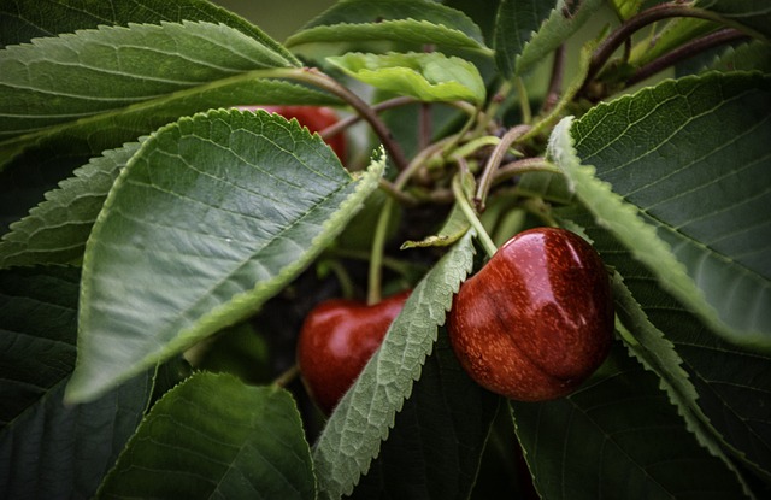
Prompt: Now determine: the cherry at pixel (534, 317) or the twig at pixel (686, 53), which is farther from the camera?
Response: twig

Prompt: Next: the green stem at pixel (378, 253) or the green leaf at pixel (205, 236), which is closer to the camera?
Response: green leaf

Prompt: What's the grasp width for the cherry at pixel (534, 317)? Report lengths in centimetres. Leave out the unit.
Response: 2.5

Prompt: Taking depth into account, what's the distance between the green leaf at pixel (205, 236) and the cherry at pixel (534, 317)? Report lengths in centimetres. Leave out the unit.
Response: 4.7

